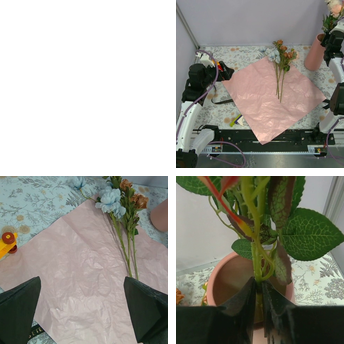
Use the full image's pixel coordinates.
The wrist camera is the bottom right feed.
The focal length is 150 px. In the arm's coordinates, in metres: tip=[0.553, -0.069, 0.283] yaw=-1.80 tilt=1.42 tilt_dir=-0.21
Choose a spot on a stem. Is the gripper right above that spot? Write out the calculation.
Stem: pixel (254, 253)
Where the gripper would land: (258, 280)
Error right in the image ≈ 0.003 m
Error up in the image ≈ 0.003 m
Image right, in the arm's axes = (cos(yaw), sin(yaw)) = (cos(-1.80), sin(-1.80)) = (-0.227, -0.974)
Image up, in the arm's axes = (-sin(yaw), cos(yaw)) = (0.974, -0.227)
Move = error right * image right + error up * image up = 0.003 * (-0.227, -0.974) + 0.003 * (0.974, -0.227) = (0.002, -0.004) m
New position = tip + move = (0.553, -0.069) + (0.002, -0.004) = (0.555, -0.073) m
Length of the move = sqrt(0.002^2 + (-0.004)^2) = 0.004 m
Lined up (within 0.02 m)? 0.004 < 0.02, so yes
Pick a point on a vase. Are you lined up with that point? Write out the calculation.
Vase: pixel (214, 281)
Where the gripper would land: (258, 280)
Error right in the image ≈ -0.047 m
Error up in the image ≈ 0.003 m
Image right, in the arm's axes = (cos(yaw), sin(yaw)) = (cos(-1.80), sin(-1.80)) = (-0.227, -0.974)
Image up, in the arm's axes = (-sin(yaw), cos(yaw)) = (0.974, -0.227)
Move = error right * image right + error up * image up = -0.047 * (-0.227, -0.974) + 0.003 * (0.974, -0.227) = (0.014, 0.045) m
New position = tip + move = (0.553, -0.069) + (0.014, 0.045) = (0.567, -0.024) m
Length of the move = sqrt(0.014^2 + 0.045^2) = 0.047 m
Lined up (within 0.02 m)? 0.047 >= 0.02, so no
